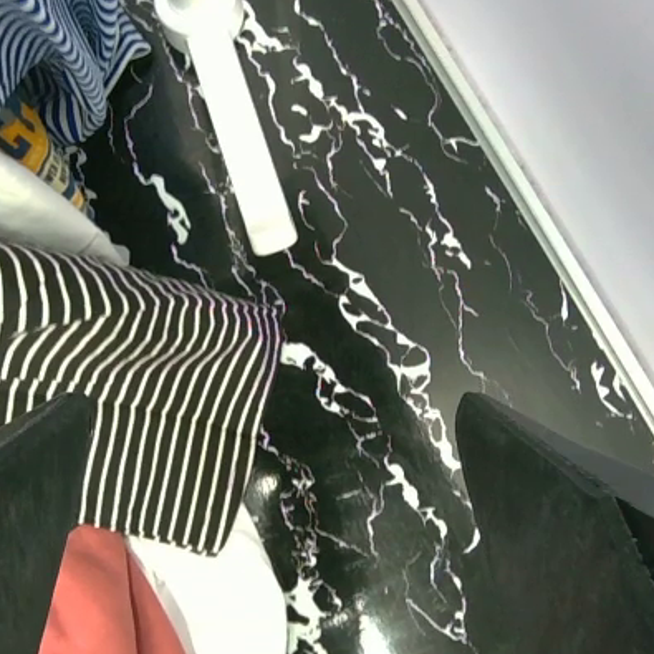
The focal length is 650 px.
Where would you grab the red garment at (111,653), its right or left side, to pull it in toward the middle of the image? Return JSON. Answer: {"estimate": "right"}
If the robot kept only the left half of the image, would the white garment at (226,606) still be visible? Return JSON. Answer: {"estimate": "yes"}
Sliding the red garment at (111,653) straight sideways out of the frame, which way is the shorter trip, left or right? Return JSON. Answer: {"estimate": "left"}
